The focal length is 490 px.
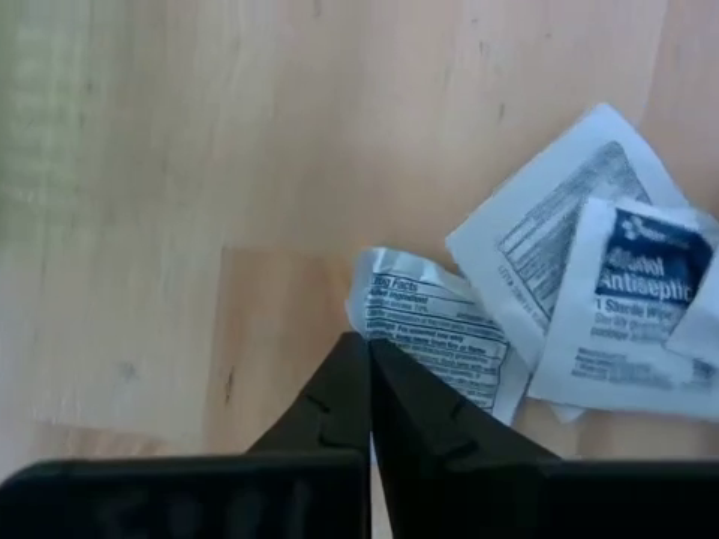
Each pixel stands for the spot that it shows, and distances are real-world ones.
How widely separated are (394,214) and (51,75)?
84 millimetres

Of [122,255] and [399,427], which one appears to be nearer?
[399,427]

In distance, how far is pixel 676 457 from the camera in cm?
12.0

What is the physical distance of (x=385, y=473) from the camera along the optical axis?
88 millimetres

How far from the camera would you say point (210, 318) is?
11.3 centimetres

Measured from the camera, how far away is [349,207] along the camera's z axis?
112 mm

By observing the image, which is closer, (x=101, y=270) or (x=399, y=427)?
(x=399, y=427)

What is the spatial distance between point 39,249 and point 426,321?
0.092 meters

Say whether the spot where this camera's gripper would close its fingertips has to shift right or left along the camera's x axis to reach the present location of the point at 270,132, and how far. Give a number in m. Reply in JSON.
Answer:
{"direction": "left", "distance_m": 0.023}

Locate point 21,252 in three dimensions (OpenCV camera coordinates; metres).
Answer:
(-0.080, -0.004, 0.109)

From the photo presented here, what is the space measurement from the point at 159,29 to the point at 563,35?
0.294 feet

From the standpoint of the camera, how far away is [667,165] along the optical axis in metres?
0.111

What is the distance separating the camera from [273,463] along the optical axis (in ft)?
0.116

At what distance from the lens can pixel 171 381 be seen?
0.375ft

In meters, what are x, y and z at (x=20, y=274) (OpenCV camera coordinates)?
(-0.081, 0.001, 0.109)

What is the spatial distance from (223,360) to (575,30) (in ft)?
0.359

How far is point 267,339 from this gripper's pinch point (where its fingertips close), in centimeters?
2.6

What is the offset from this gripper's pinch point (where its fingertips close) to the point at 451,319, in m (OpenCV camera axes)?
(0.018, -0.009, 0.001)

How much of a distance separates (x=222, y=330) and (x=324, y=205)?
0.125 ft

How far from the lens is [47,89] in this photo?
105 mm

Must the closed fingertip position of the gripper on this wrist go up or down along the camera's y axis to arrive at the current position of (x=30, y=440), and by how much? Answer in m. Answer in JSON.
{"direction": "down", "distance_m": 0.022}

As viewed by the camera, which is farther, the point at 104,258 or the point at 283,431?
the point at 104,258

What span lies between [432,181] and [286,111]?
0.036 meters

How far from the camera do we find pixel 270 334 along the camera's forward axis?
0.114 metres

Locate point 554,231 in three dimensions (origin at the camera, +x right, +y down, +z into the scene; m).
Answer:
(0.042, -0.008, 0.108)
